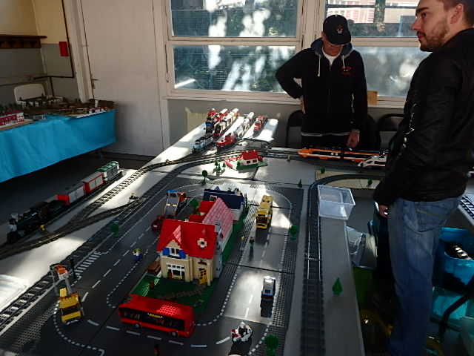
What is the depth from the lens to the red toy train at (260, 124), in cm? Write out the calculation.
Edges: (262, 115), (254, 133)
True span parallel to the image plane ≈ 20.2 cm
Apparent span = sqrt((262 - 254)^2 + (133 - 115)^2) = 20 px
Focal length ≈ 330 px
Depth = focal length * true span / apparent span = 330 * 20.2 / 20 = 333.3 cm
